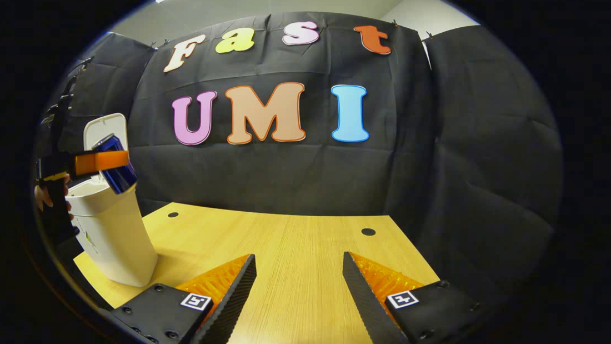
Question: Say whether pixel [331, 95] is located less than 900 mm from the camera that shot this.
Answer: yep

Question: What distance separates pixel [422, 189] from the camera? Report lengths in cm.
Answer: 76 cm

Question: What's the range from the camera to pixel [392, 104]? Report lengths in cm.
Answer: 69 cm

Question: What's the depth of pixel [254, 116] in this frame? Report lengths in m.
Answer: 0.73 m

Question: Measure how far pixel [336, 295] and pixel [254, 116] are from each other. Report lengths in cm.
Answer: 77 cm

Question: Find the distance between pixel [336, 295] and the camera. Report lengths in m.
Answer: 0.31 m

